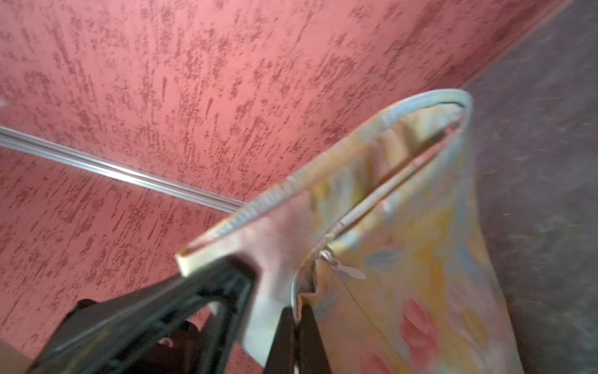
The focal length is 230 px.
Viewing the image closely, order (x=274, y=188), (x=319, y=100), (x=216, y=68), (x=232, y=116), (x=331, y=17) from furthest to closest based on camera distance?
(x=232, y=116)
(x=319, y=100)
(x=216, y=68)
(x=331, y=17)
(x=274, y=188)

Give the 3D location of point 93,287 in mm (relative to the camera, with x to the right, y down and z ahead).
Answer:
(-506, 232, 558)

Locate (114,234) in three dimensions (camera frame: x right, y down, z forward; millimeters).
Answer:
(-507, 121, 623)

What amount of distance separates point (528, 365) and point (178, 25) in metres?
0.596

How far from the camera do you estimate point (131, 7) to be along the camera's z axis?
34.0 cm

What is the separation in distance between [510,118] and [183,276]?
0.420 m

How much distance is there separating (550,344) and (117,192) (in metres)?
0.904

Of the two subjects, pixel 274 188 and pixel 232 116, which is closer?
pixel 274 188

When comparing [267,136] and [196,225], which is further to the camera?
[196,225]

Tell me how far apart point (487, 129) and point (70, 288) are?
89.4cm

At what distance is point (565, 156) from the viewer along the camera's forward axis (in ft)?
0.856

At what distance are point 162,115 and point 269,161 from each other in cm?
26.8

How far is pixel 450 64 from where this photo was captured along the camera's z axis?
39.5 cm

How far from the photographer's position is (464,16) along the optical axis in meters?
0.338

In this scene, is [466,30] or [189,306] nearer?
[189,306]

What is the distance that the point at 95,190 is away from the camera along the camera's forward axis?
25.39 inches

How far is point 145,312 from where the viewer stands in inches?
3.14

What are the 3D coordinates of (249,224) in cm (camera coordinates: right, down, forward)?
(-2.0, 1.4, 9.1)

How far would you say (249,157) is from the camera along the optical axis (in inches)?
24.24

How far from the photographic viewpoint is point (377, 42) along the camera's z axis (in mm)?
370

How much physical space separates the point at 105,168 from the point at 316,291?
81.2 centimetres

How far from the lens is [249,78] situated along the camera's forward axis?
0.427 meters

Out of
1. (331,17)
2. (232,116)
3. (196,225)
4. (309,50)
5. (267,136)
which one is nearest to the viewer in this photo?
(331,17)
